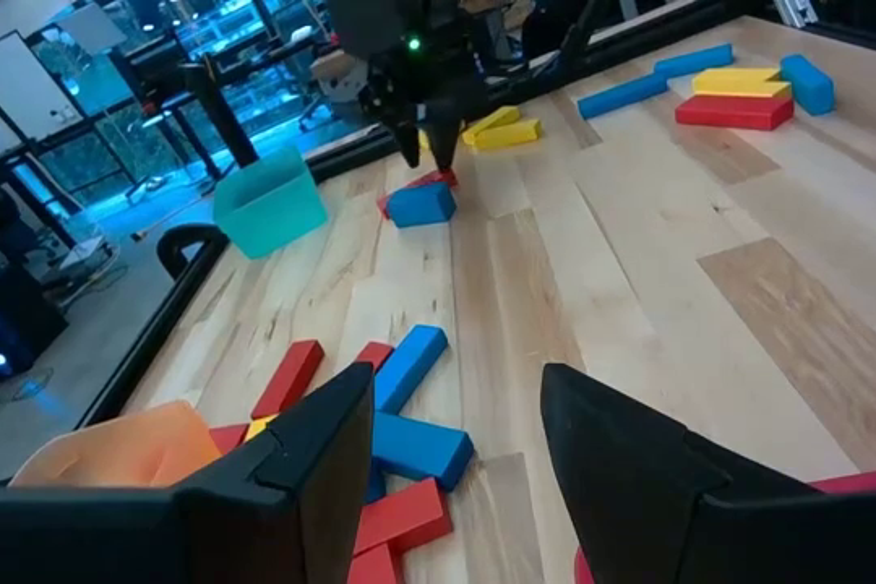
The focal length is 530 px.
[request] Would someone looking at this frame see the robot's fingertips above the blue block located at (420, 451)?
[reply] Yes.
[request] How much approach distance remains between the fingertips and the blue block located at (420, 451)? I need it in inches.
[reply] The blue block located at (420, 451) is 5.6 inches ahead.
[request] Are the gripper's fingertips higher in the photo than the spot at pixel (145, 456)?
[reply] Yes.
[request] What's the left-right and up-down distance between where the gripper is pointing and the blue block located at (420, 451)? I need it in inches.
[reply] Adjust 0.3 inches to the left and 4.8 inches down.
